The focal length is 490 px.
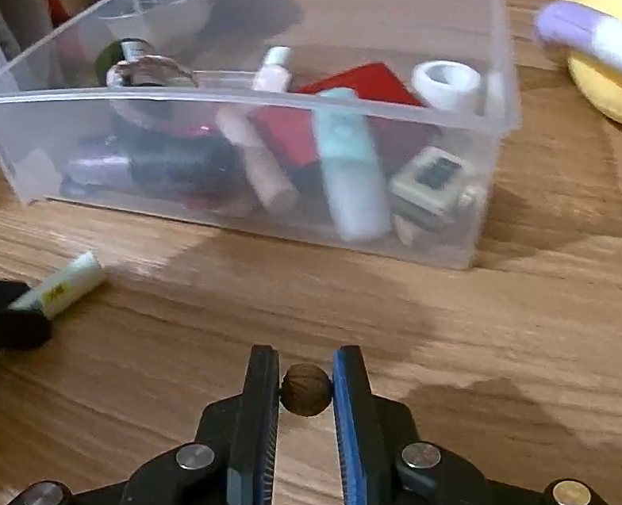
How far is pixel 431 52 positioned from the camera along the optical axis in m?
0.281

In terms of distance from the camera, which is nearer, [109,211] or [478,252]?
[478,252]

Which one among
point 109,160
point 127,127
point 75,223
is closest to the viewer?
point 127,127

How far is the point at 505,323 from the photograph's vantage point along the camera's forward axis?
175mm

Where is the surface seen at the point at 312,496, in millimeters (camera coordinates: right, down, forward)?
(1, 76, 139)

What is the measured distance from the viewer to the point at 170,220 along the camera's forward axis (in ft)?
0.769

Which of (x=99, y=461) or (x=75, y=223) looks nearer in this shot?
(x=99, y=461)

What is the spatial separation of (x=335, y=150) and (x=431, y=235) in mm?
51

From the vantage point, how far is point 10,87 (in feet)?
0.736

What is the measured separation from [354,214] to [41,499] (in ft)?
0.495

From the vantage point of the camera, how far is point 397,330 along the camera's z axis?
0.179m

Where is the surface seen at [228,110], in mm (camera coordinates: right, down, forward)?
(-29, -50, 167)

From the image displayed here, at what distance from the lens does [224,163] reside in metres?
0.191

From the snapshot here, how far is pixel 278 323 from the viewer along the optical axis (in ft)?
0.611

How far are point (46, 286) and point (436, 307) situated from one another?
0.164m

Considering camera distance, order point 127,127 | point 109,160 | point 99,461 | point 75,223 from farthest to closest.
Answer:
point 75,223, point 109,160, point 127,127, point 99,461

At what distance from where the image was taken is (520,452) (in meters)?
0.140

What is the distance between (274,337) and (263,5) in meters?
0.219

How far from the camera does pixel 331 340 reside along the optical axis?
17.9 cm

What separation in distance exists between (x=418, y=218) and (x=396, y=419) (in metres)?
0.102

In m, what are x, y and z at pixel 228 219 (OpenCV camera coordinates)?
(-0.037, -0.015, 0.219)

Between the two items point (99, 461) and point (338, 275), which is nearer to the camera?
point (99, 461)

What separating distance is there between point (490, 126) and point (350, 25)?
0.179 meters
